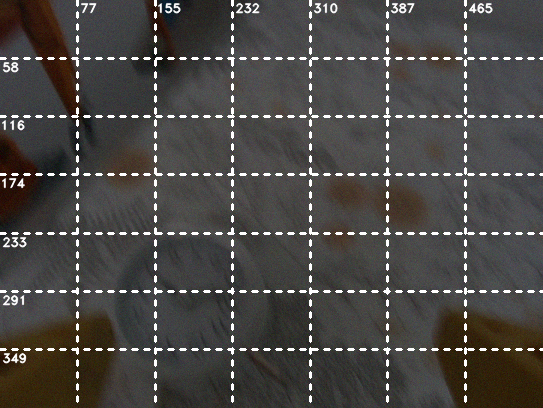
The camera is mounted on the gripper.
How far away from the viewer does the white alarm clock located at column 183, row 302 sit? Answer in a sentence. In camera coordinates, the white alarm clock located at column 183, row 302 has a depth of 17.2 cm.
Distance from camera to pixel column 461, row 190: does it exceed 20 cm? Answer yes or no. yes
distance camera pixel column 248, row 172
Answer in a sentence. Along the camera's viewing axis, pixel column 248, row 172 is 27.2 cm out.
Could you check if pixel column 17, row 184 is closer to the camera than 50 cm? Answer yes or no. yes
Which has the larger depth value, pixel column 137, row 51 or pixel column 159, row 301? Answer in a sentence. Of pixel column 137, row 51 and pixel column 159, row 301, the one sitting further away is pixel column 137, row 51.
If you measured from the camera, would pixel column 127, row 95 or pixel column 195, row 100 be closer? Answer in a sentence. Comparing pixel column 127, row 95 with pixel column 195, row 100, the nearer to the camera is pixel column 195, row 100.
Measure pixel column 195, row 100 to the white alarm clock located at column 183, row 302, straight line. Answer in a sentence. The 3D distance between pixel column 195, row 100 and the white alarm clock located at column 183, row 302 comes to 21.3 cm.
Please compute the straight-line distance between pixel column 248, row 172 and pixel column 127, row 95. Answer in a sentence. Measured in 3D, the distance from pixel column 248, row 172 to pixel column 127, row 95 is 19.9 cm.
